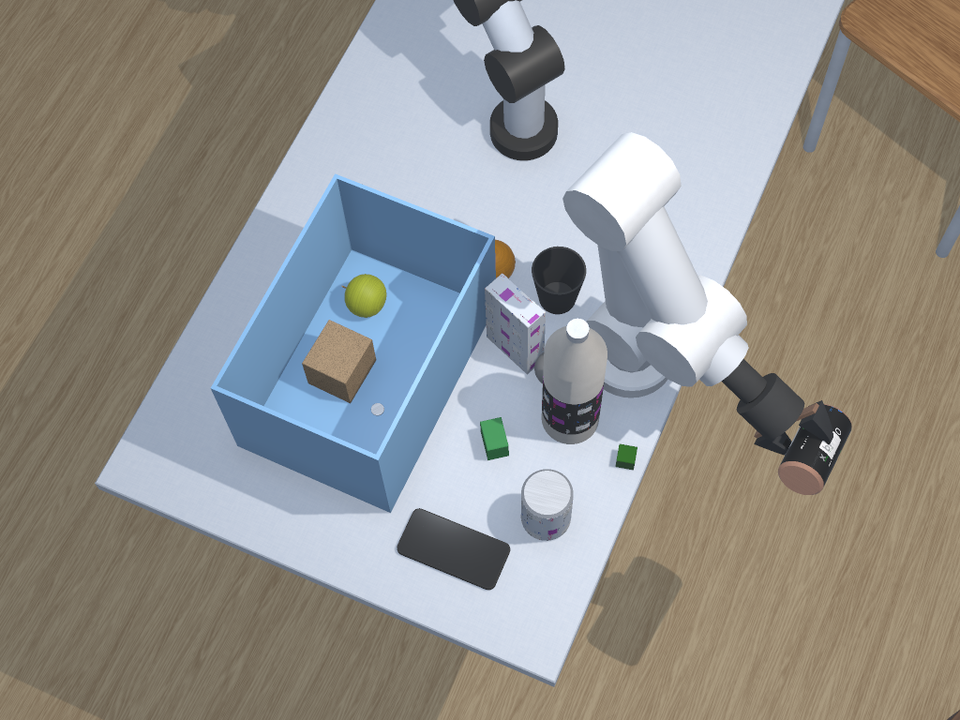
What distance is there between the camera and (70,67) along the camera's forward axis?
350.8 centimetres

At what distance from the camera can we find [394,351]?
7.624ft

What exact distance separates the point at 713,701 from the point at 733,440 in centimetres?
54.3

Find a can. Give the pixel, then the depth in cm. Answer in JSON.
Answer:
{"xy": [814, 456], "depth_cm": 204.2}

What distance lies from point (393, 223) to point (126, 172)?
1.33 metres

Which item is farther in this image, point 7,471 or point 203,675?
point 7,471

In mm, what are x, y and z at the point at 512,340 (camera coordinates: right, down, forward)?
(49, -29, 2248)

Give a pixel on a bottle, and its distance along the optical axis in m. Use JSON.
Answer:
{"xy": [573, 382], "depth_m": 2.047}

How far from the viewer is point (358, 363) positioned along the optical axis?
2237 mm

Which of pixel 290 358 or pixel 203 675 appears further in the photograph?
pixel 203 675

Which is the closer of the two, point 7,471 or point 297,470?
point 297,470

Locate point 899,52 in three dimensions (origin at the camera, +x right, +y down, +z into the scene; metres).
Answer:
(0.821, -0.601, 2.919)

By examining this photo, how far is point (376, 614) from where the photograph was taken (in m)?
2.94

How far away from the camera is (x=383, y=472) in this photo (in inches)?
81.64

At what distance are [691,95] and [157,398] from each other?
1.02 meters

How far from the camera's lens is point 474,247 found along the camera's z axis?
2.20 metres

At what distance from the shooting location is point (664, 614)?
2.93 meters

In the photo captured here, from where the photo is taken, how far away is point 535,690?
287.3 cm

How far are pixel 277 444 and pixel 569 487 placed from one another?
42.9cm
